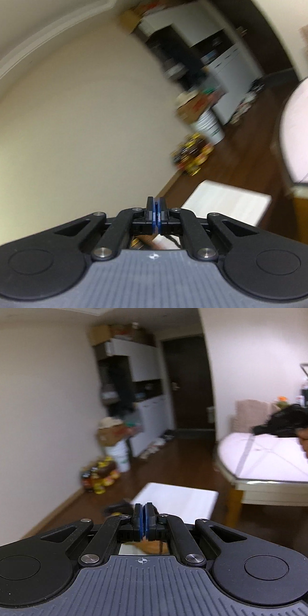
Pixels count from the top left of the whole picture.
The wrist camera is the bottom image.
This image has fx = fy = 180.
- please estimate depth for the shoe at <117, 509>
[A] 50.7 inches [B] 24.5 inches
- [B]
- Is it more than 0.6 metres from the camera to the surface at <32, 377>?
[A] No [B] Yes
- [B]
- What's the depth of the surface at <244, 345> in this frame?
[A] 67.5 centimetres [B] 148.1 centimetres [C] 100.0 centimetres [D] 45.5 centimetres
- [B]
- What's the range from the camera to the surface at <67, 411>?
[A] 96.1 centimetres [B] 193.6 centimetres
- [B]
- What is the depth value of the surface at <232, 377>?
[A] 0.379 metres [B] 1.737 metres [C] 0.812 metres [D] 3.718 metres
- [B]
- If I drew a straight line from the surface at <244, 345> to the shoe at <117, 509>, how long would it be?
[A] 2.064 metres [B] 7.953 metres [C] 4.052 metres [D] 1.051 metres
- [A]
